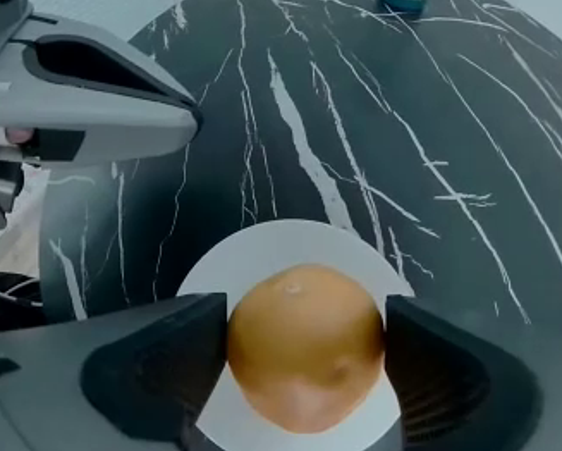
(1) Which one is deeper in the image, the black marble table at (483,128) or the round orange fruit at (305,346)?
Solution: the black marble table
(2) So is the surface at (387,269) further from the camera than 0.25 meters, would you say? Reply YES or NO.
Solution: NO
